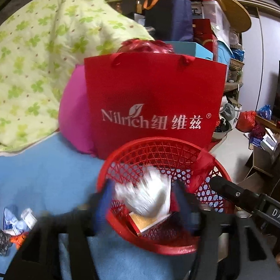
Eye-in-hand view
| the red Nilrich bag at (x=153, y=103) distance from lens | 27 cm |
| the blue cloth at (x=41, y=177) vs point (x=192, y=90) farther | the blue cloth at (x=41, y=177) |
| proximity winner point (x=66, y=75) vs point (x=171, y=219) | point (x=171, y=219) |
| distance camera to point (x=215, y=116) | 29 cm |
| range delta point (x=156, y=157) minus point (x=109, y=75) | 6 cm |
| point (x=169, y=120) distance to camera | 29 cm |
